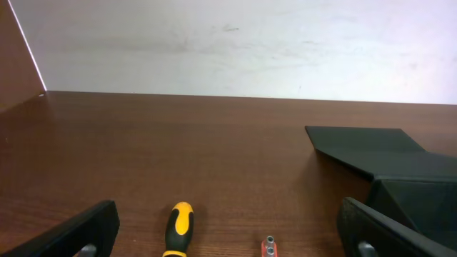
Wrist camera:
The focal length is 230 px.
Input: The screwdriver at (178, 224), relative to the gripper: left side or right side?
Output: Left.
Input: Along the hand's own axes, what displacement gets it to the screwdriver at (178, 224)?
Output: Left by 5.4 cm; down by 13.0 cm; forward by 10.7 cm.
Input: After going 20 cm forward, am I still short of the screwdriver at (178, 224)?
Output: No.
